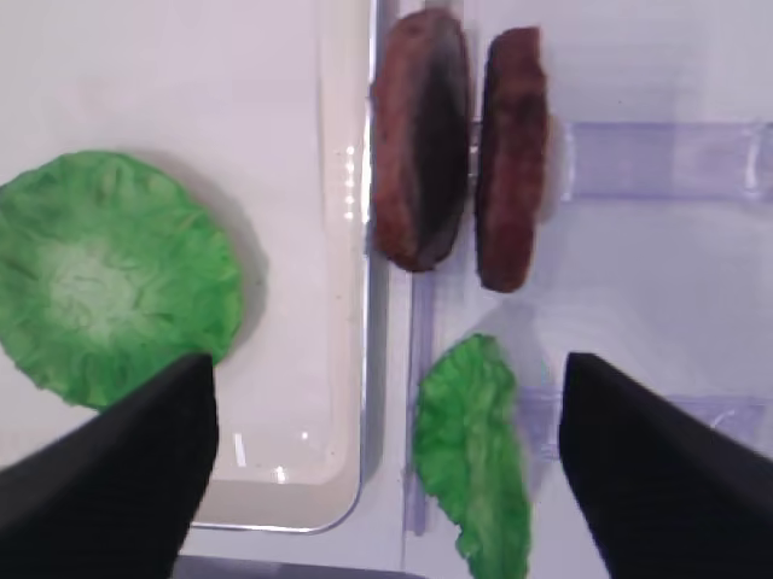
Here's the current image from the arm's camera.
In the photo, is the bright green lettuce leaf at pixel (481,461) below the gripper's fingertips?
yes
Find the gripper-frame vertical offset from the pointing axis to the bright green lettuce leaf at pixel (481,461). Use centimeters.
8.3 cm down
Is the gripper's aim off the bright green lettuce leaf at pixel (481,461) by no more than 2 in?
no
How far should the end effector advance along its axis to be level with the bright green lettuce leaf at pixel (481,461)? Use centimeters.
7.9 cm
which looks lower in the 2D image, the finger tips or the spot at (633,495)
the spot at (633,495)
